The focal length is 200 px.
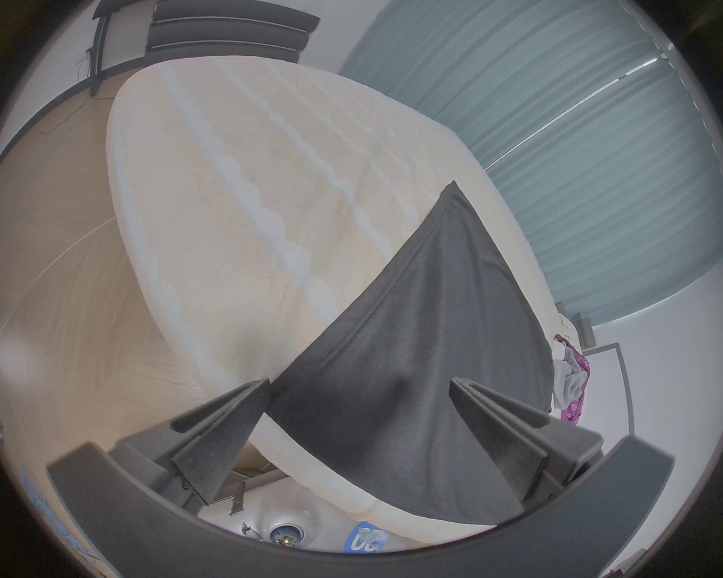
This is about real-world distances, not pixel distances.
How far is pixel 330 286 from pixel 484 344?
19.7cm

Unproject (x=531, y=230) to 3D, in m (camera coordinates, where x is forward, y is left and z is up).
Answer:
(1.154, -1.300, 0.444)

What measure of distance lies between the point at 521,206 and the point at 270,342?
5.665ft

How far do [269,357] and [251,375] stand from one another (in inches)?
0.54

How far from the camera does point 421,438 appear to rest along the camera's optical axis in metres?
0.117

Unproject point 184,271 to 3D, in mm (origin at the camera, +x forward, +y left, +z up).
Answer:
(83, 95, 9)

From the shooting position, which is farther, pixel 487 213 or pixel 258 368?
pixel 487 213

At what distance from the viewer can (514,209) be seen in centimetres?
116.6

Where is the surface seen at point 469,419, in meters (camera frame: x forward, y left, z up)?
(0.069, -0.048, -0.057)

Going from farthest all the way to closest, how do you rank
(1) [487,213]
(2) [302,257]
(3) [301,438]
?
(1) [487,213] > (2) [302,257] > (3) [301,438]

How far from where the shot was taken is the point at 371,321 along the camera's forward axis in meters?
0.129

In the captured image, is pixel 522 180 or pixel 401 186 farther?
pixel 522 180

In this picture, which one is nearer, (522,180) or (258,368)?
(258,368)

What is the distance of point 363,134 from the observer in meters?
0.227

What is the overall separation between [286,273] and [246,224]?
0.040m

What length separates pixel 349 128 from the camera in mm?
215

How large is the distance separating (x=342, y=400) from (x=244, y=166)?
0.554 ft

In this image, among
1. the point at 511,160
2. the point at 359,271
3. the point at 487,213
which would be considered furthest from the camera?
the point at 511,160

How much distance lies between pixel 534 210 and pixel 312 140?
1659 mm

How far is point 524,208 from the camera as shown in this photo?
1113mm

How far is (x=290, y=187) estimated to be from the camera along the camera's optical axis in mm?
130

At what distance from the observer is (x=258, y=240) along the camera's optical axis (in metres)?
0.107

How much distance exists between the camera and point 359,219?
0.523 ft
